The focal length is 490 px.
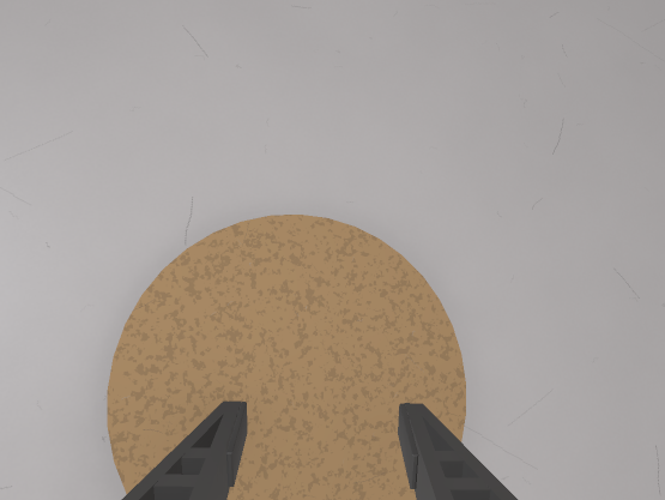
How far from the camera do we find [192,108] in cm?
14.4

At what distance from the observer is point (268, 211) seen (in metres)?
0.14

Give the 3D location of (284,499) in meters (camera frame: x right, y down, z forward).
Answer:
(-0.012, 0.062, 0.122)

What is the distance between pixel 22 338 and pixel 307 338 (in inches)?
2.80

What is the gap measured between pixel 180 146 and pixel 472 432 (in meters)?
0.12

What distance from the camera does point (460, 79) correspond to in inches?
6.56

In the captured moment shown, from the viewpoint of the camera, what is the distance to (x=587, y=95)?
0.18 metres

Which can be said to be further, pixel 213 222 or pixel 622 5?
pixel 622 5

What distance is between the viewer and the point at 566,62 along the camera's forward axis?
178 mm

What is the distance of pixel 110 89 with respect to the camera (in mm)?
140

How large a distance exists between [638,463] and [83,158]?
7.23 inches

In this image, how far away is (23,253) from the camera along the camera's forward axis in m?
0.12

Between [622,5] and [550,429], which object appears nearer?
[550,429]

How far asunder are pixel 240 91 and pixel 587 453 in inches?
5.88

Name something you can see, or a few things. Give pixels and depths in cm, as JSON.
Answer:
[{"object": "coaster", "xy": [297, 371], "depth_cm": 12.9}]

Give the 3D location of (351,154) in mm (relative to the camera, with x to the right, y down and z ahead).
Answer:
(6, -30, 152)

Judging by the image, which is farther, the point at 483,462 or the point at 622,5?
the point at 622,5

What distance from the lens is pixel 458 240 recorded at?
0.15 meters
